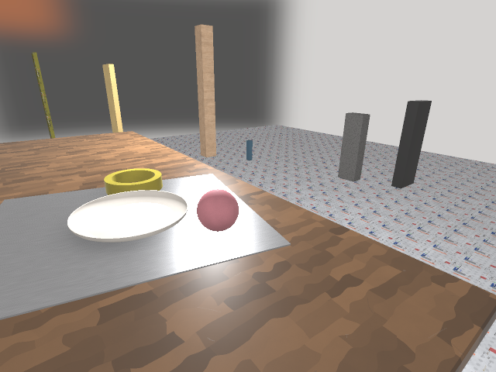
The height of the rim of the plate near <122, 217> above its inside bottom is 1.4 centimeters.
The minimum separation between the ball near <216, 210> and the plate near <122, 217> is 2.3 centimeters.
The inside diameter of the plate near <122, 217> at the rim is 15.7 centimeters.
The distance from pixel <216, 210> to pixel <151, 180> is 20.8 centimeters.
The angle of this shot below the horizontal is 20 deg.
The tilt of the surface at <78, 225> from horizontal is 25 deg.
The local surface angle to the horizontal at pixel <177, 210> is 21 deg.
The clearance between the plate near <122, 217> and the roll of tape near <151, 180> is 0.9 centimeters.
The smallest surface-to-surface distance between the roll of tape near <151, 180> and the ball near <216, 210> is 15.4 centimeters.
